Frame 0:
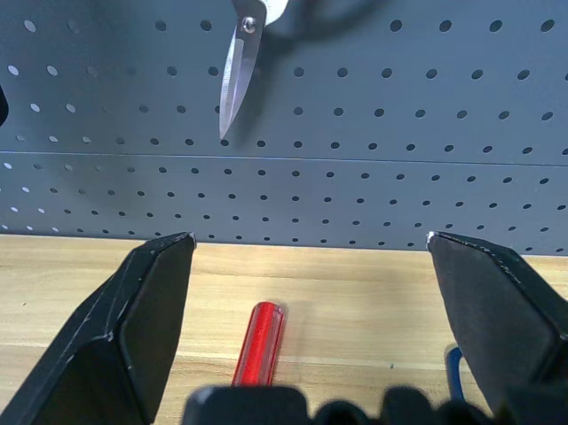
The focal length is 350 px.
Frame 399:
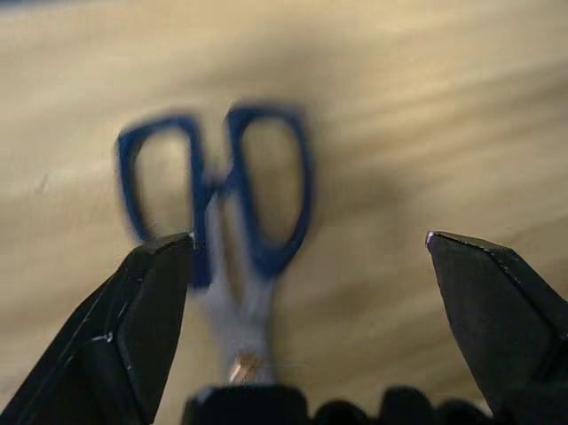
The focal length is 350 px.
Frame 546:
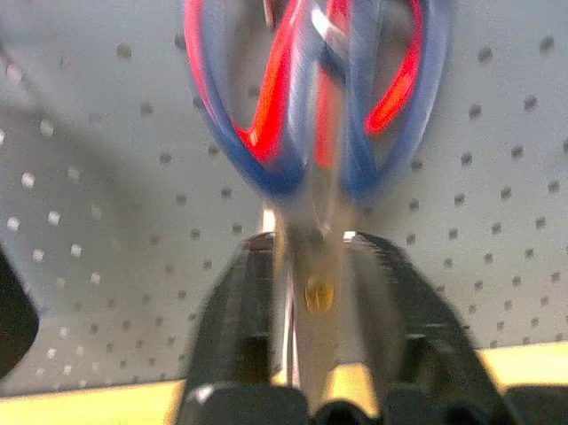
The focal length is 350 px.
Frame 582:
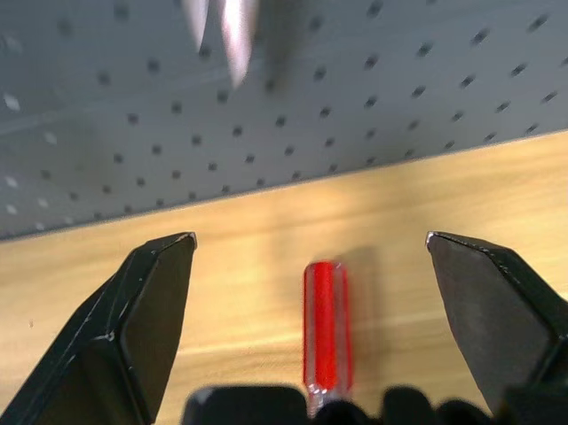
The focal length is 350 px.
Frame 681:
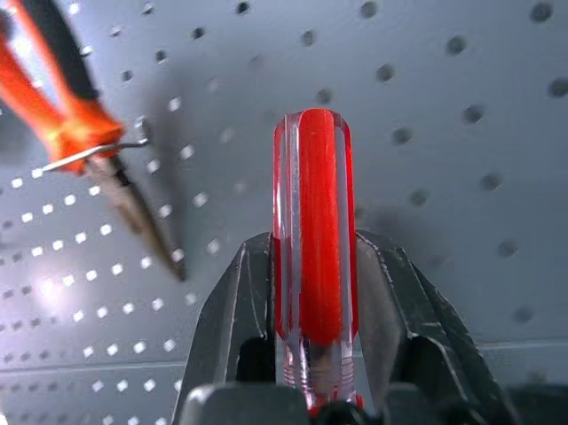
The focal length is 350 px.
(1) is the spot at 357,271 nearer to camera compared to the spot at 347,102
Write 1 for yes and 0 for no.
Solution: 1
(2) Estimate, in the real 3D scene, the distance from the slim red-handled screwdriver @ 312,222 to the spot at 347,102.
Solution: 7 cm
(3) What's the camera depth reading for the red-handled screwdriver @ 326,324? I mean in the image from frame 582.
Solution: 17 cm
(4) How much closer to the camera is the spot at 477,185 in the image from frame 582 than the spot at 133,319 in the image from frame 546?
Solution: 4 cm
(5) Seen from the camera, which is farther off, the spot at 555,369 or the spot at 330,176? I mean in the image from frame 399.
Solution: the spot at 330,176
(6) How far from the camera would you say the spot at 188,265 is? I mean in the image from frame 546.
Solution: 21 cm
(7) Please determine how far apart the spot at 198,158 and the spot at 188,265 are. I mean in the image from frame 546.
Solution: 7 cm
